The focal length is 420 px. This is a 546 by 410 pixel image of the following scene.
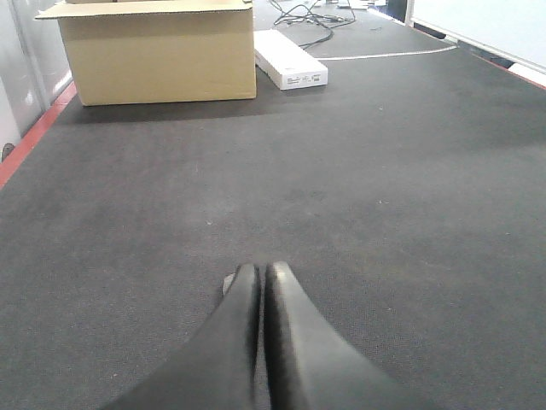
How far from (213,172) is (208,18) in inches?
16.89

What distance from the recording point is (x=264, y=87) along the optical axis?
1191 millimetres

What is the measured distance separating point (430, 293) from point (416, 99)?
68.7cm

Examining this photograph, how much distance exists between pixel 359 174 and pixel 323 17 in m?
1.51

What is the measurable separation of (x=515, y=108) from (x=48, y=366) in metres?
1.05

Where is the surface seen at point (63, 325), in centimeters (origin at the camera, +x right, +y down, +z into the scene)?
(-22.4, 15.7, 48.2)

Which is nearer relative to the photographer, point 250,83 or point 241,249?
point 241,249

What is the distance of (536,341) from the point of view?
44.2cm

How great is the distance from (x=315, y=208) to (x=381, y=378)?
1.983 ft

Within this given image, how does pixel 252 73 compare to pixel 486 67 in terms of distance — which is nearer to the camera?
pixel 252 73

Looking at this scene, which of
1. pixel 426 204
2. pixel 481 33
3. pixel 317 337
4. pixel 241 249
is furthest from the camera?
pixel 481 33

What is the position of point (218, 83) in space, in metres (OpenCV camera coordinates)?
(-0.111, -0.265, 1.081)

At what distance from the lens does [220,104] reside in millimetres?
1085

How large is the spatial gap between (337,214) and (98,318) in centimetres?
36.1

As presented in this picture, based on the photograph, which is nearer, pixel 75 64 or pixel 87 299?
pixel 87 299

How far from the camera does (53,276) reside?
554 mm

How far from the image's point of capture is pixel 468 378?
1.344 ft

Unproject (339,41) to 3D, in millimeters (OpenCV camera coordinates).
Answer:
(298, -566, 1651)

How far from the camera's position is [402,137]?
885mm

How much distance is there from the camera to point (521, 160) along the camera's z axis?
0.78 meters

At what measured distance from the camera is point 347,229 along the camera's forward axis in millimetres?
620

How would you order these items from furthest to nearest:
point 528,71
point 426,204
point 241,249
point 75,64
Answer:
point 528,71 → point 75,64 → point 426,204 → point 241,249

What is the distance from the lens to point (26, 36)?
108.2cm
